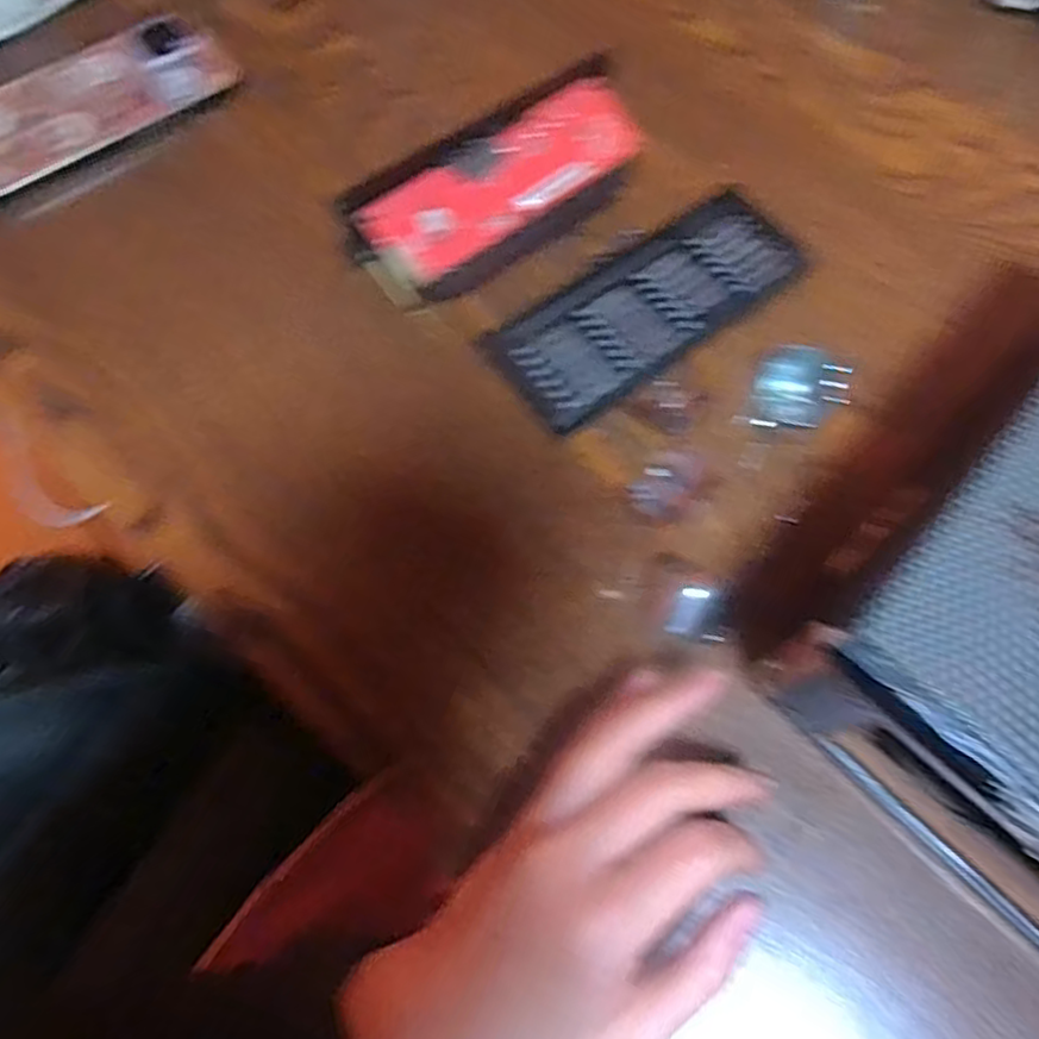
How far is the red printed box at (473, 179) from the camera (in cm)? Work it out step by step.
Edges: (358, 263), (631, 113)
Actual span ≈ 14.6 cm
Span in pixels = sqrt((631 - 358)^2 + (263 - 113)^2) = 311 px
Focal length ≈ 770 px
Distance = focal length * actual span / span in pixels = 770 * 14.6 / 311 = 36.1 cm
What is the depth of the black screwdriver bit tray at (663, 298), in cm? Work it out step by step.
Edges: (517, 392), (773, 221)
Actual span ≈ 14.6 cm
Span in pixels = sqrt((773 - 517)^2 + (392 - 221)^2) = 308 px
Distance = focal length * actual span / span in pixels = 770 * 14.6 / 308 = 36.5 cm
